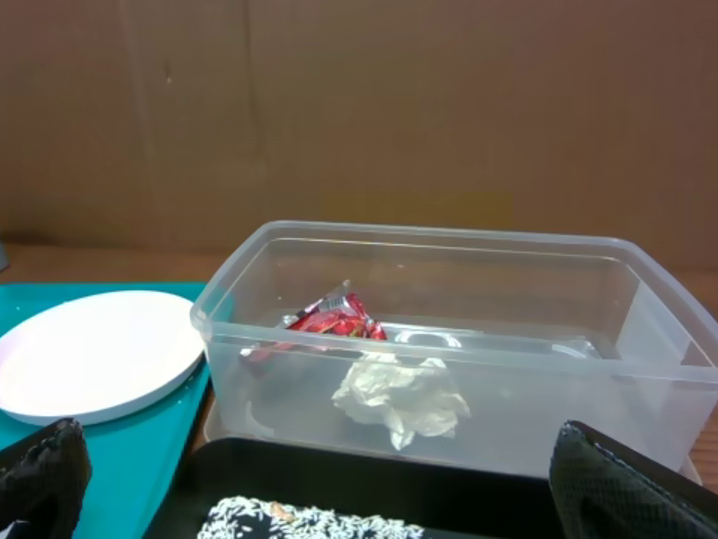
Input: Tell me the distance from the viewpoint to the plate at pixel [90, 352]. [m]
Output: 0.41
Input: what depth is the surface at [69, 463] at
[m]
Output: 0.08
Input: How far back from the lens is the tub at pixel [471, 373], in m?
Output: 0.28
